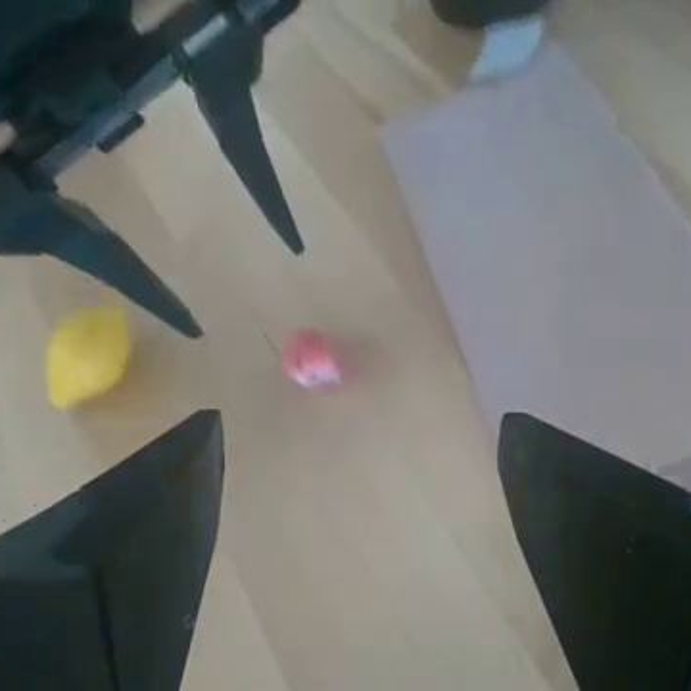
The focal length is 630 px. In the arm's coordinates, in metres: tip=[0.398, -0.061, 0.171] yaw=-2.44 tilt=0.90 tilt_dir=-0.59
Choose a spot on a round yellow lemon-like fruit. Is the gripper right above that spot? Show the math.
Round yellow lemon-like fruit: pixel (93, 338)
Going straight down, the gripper lands at: (476, 583)
Offset right in the image ≈ -0.175 m
Offset up in the image ≈ 0.119 m
Image right, in the arm's axes = (cos(yaw), sin(yaw)) = (cos(-2.44), sin(-2.44)) = (-0.764, -0.645)
Image up, in the arm's axes = (-sin(yaw), cos(yaw)) = (0.645, -0.764)
Move = offset right · image right + offset up · image up = -0.175 · (-0.764, -0.645) + 0.119 · (0.645, -0.764) = (0.210, 0.022) m
Target = tip + move = (0.398, -0.061) + (0.210, 0.022) = (0.608, -0.039) m
Distance to move = √(0.210² + 0.022²) = 0.211 m
Lined up (within 0.02 m)? 0.211 ≥ 0.02, so no
